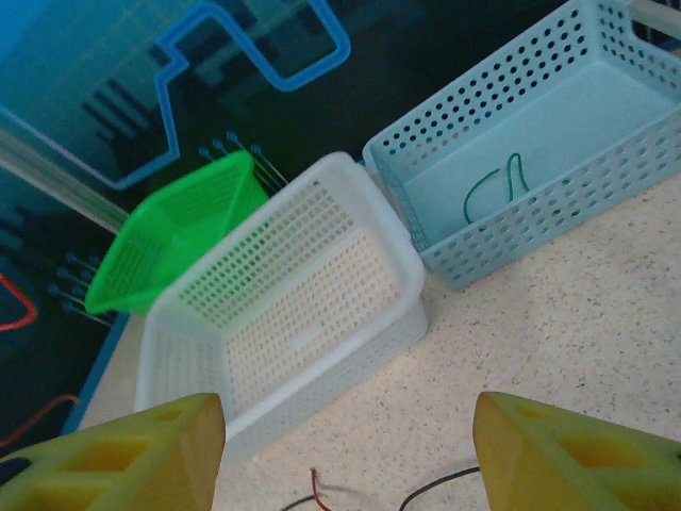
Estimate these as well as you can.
Which is closest to the camera between pixel [265, 385] and pixel [258, 490]?
That's pixel [258, 490].
Which is closest to the camera between pixel [480, 361] and pixel [500, 171]?
That's pixel [480, 361].
Which is closest to the camera between pixel [338, 269] and pixel [206, 405]?
That's pixel [206, 405].
How far is pixel [258, 490] away from pixel [338, 269]? Round it.
Around 10 inches.
For this image, determine the depth of pixel [18, 61]. Round it.
Roughly 25 inches.
In the actual world, pixel [500, 171] is how far from pixel [480, 361]? Round it.
9 inches or so.
How distant is pixel [18, 61] from pixel [265, 385]? Round it.
Just about 24 inches.
